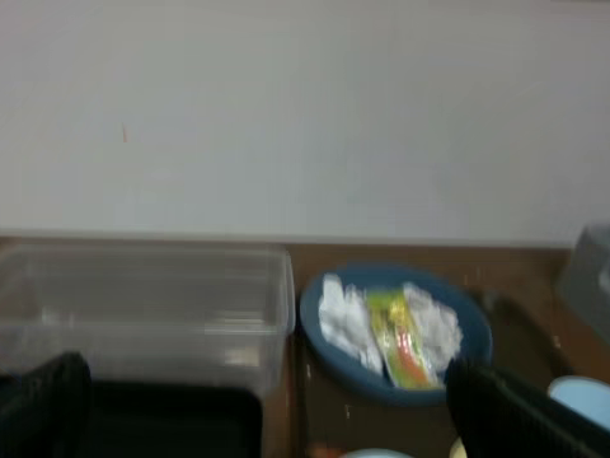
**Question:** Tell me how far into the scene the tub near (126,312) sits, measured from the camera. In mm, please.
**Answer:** I'd estimate 478 mm.

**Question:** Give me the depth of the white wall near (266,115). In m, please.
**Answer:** Maybe 0.579 m.

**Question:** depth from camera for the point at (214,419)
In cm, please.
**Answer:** Approximately 37.8 cm.

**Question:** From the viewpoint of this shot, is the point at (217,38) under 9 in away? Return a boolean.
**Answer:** false

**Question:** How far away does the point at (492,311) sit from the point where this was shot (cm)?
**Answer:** About 55.5 cm from the camera.

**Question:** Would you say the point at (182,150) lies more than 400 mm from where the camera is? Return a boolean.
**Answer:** true

